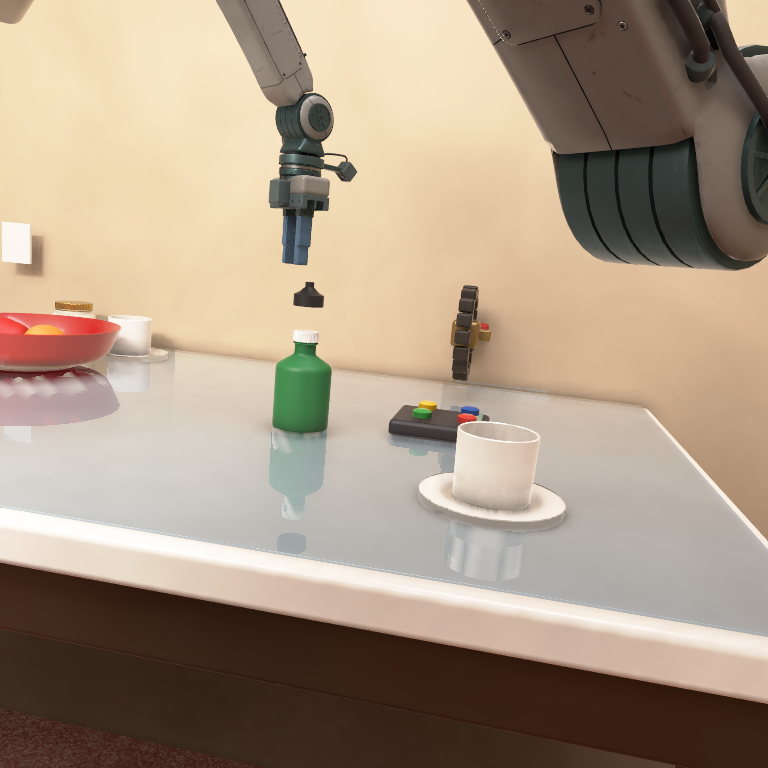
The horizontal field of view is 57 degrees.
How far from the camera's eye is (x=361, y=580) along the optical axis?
25.07 inches

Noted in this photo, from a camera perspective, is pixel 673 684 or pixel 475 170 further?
pixel 475 170

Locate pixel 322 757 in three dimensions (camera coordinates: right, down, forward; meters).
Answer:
(-0.136, 0.826, 1.563)

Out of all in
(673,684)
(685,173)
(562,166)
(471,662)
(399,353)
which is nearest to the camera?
(685,173)

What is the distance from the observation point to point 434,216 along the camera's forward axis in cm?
164.9

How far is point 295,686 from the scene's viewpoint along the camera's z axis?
2.321ft

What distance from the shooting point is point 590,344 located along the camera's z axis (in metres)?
1.627

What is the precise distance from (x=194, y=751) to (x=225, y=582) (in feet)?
3.659

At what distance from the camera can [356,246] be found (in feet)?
5.559

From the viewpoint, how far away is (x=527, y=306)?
5.382ft

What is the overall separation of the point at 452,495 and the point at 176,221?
1211 millimetres

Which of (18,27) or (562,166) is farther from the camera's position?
(18,27)

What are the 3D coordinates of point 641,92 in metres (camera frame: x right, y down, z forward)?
(0.105, -0.119, 0.288)

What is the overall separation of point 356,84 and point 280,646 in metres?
1.335

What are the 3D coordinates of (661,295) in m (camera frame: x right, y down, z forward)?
(0.621, -0.198, 1.581)

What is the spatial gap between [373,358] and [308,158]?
728mm

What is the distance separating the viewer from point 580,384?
164.5cm

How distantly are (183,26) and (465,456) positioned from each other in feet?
4.577

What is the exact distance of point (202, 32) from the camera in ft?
5.527

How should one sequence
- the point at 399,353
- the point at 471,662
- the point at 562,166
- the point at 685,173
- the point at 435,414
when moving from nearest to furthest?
1. the point at 685,173
2. the point at 562,166
3. the point at 471,662
4. the point at 435,414
5. the point at 399,353

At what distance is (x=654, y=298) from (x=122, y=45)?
1.405 metres

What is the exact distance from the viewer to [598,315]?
5.294 feet

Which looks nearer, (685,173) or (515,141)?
(685,173)
